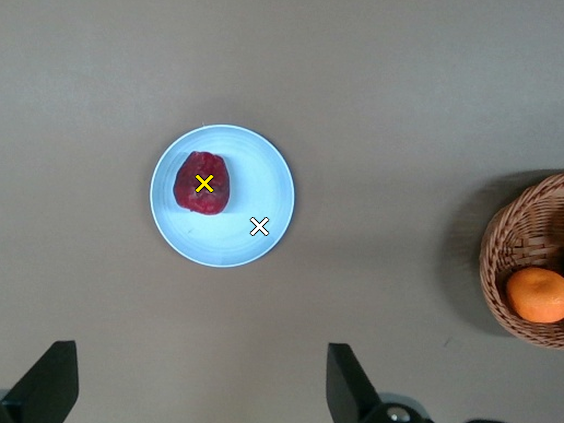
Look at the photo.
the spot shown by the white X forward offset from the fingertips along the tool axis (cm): 44
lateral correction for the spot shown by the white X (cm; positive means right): 5
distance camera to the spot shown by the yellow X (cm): 53
